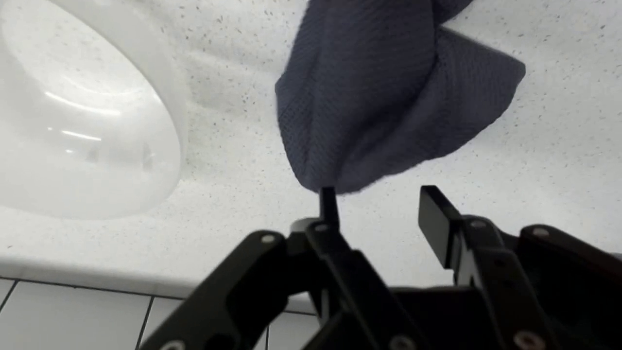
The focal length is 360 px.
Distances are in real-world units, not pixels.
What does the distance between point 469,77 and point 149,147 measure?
0.886 feet

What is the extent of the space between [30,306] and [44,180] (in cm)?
37.5

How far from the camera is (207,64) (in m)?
0.30

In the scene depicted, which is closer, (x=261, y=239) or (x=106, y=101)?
(x=261, y=239)

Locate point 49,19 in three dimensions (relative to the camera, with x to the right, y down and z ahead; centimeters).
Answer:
(-19.8, -11.8, 26.7)

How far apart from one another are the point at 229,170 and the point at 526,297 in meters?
0.34

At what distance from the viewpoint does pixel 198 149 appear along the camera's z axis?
37.0cm

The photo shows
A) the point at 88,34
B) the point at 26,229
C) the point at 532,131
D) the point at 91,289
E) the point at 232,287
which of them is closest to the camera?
the point at 232,287

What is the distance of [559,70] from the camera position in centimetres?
29.2

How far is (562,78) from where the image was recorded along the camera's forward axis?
298 millimetres

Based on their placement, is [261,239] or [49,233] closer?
[261,239]

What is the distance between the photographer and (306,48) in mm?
263

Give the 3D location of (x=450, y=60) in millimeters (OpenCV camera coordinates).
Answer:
(98, -84, 257)

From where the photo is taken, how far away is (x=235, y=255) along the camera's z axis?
11.1 centimetres

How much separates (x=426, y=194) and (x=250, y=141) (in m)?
0.24

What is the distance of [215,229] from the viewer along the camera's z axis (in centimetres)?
47.9

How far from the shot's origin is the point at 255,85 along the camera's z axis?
12.24 inches

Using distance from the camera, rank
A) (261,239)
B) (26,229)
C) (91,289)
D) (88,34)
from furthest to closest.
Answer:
(91,289)
(26,229)
(88,34)
(261,239)

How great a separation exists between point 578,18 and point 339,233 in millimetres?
266

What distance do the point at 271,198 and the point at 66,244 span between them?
1.078ft

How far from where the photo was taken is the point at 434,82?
26.1 cm

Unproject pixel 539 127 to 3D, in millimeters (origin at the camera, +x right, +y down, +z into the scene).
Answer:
(213, -46, 337)
